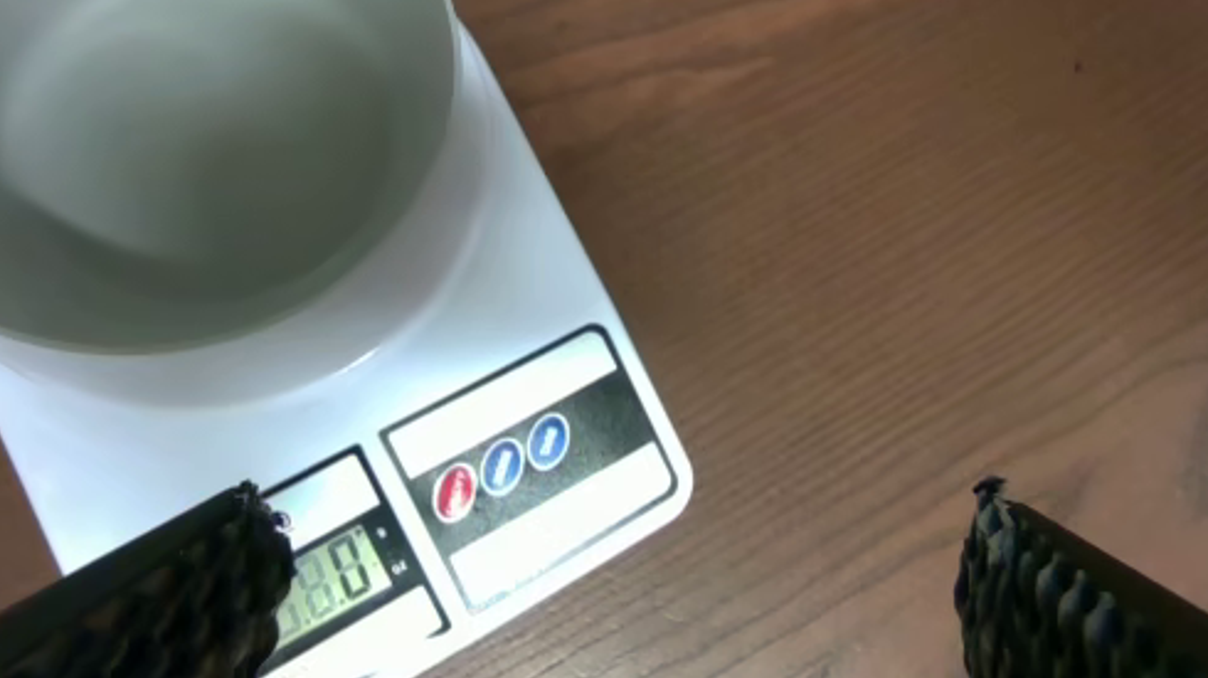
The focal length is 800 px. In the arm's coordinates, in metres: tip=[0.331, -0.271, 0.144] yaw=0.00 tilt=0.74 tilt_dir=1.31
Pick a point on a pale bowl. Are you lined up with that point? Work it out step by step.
Pale bowl: at (129, 92)
Where the gripper would land, going straight down: (516, 502)
Offset right in the picture ≈ -0.102 m
Offset up in the picture ≈ 0.098 m
Picture right, in the arm's axes = (cos(yaw), sin(yaw)) = (cos(0.00), sin(0.00)) = (1.000, 0.000)
Picture up, in the arm's axes = (-sin(yaw), cos(yaw)) = (0.000, 1.000)
Move = offset right × picture right + offset up × picture up = -0.102 × (1.000, 0.000) + 0.098 × (0.000, 1.000) = (-0.102, 0.098) m
Target = tip + move = (0.331, -0.271) + (-0.102, 0.098) = (0.229, -0.173) m
Distance to move = √((-0.102)² + 0.098²) = 0.141 m
Lined up (within 0.02 m)? 0.141 ≥ 0.02, so no
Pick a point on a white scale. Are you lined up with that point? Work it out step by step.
White scale: at (573, 523)
Where the gripper would land, going straight down: (516, 502)
Offset right in the picture ≈ 0.017 m
Offset up in the picture ≈ -0.006 m
Picture right, in the arm's axes = (cos(yaw), sin(yaw)) = (cos(0.00), sin(0.00)) = (1.000, 0.000)
Picture up, in the arm's axes = (-sin(yaw), cos(yaw)) = (0.000, 1.000)
Move = offset right × picture right + offset up × picture up = 0.017 × (1.000, 0.000) + (-0.006) × (0.000, 1.000) = (0.017, -0.006) m
Target = tip + move = (0.331, -0.271) + (0.017, -0.006) = (0.348, -0.277) m
Distance to move = √(0.017² + (-0.006)²) = 0.018 m
Lined up (within 0.02 m)? 0.018 < 0.02, so yes
